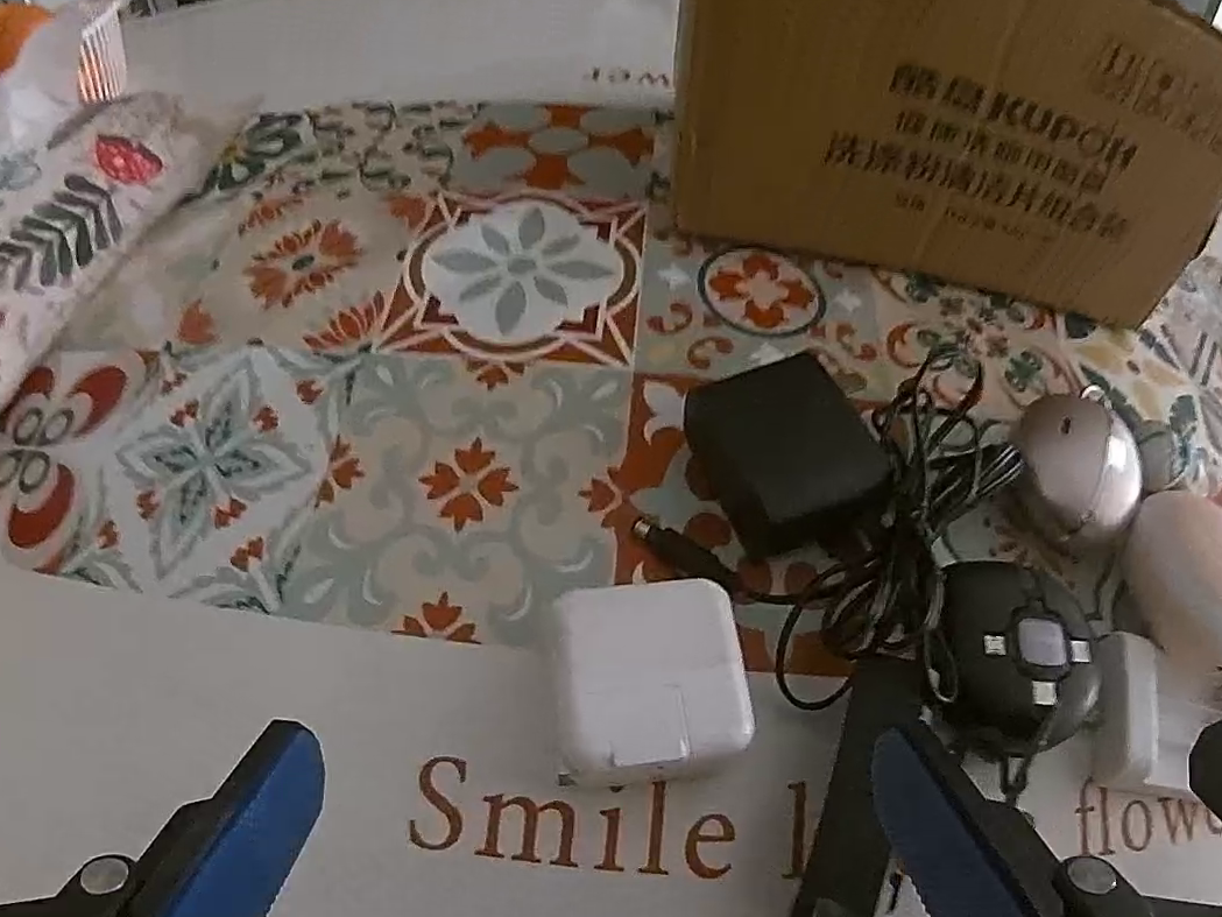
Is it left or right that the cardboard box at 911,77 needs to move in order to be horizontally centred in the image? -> left
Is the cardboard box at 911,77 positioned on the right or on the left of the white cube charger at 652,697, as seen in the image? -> right
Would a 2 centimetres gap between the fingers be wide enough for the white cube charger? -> no
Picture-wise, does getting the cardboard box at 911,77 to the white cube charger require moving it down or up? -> down
